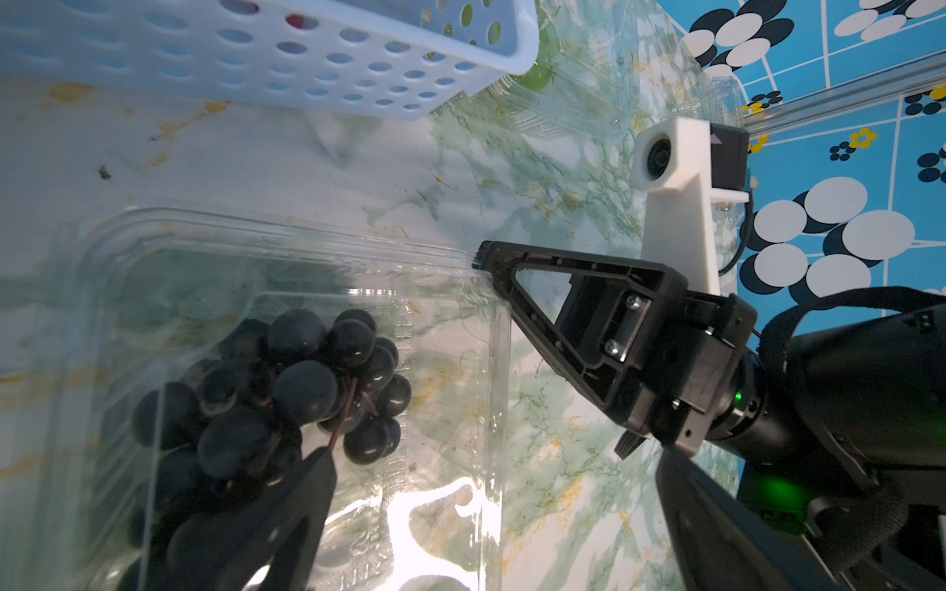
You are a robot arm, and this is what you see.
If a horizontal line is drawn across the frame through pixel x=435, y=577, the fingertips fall above it.
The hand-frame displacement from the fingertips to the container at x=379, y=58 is 2 inches to the left, 4 inches up and 3 inches forward.
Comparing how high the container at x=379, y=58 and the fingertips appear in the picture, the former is higher.
